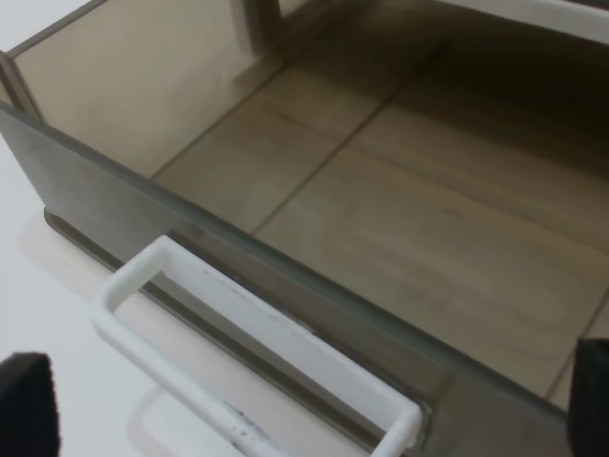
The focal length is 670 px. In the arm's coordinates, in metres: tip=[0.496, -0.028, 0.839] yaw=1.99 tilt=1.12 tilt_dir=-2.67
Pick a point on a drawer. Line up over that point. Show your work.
Drawer: at (382, 220)
Going straight down, the gripper lands: below the picture
Error right in the picture: about 0.030 m
Error up in the picture: about 0.146 m
Picture right, in the arm's axes = (cos(yaw), sin(yaw)) = (cos(1.99), sin(1.99)) = (-0.407, 0.913)
Picture up, in the arm's axes = (-sin(yaw), cos(yaw)) = (-0.913, -0.407)
Move = error right * picture right + error up * picture up = 0.030 * (-0.407, 0.913) + 0.146 * (-0.913, -0.407) = (-0.146, -0.032) m
New position = tip + move = (0.496, -0.028) + (-0.146, -0.032) = (0.350, -0.060) m
Distance to move = sqrt((-0.146)^2 + (-0.032)^2) = 0.149 m
Lined up before moving (within 0.02 m)? 0.149 >= 0.02, so no
